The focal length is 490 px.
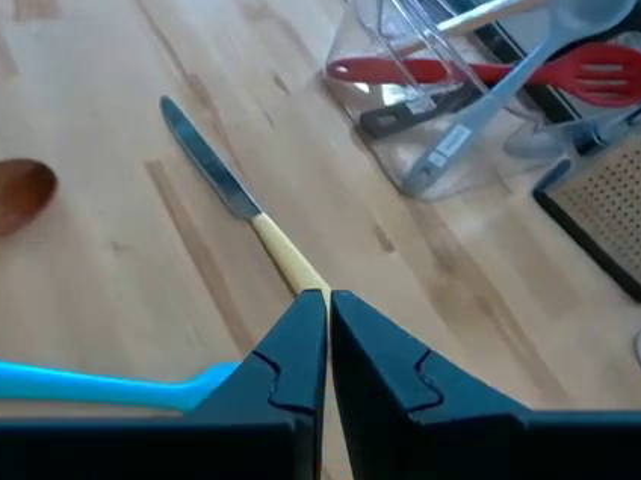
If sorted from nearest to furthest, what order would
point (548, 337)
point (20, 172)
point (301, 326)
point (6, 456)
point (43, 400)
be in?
point (6, 456), point (301, 326), point (43, 400), point (20, 172), point (548, 337)

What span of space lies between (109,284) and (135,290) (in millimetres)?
13

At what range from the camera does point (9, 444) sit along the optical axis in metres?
0.032

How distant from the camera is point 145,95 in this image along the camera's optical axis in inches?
12.33

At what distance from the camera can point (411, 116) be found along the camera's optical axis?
38.9 centimetres

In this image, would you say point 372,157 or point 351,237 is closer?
point 351,237

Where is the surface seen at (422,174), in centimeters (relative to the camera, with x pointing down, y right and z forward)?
(-4.8, 7.4, 36.5)

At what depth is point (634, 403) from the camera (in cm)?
35.0

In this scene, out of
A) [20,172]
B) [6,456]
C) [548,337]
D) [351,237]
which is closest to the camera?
[6,456]

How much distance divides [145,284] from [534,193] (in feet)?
1.079

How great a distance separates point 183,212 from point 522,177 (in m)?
0.298

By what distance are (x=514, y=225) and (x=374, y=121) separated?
138 millimetres

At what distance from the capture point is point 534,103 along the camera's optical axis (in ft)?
1.661

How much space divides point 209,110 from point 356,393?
281mm

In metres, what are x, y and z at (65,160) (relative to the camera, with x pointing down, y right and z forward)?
(-0.045, -0.144, 0.267)

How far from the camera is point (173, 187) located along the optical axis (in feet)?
0.942

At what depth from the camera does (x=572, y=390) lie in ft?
1.094

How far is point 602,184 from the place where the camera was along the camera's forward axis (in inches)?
15.52

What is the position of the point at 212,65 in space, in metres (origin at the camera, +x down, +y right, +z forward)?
(-0.127, -0.079, 0.352)

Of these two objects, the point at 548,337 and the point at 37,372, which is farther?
the point at 548,337

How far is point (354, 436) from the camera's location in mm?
87

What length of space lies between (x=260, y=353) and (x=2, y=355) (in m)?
0.191
